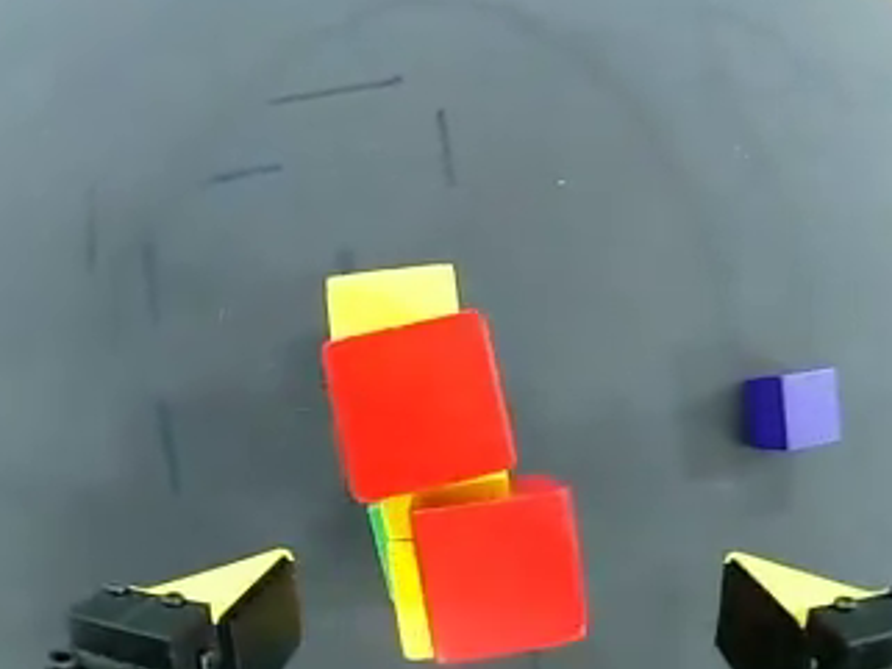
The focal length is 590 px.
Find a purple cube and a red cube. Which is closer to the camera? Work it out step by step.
Purple cube: pixel (790, 406), depth ≈ 21.0 cm
Red cube: pixel (418, 412), depth ≈ 10.2 cm
Depths: 10.2 < 21.0
Closer to the camera: red cube
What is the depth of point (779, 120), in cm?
26.2
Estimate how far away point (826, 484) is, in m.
0.240
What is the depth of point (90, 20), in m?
0.219
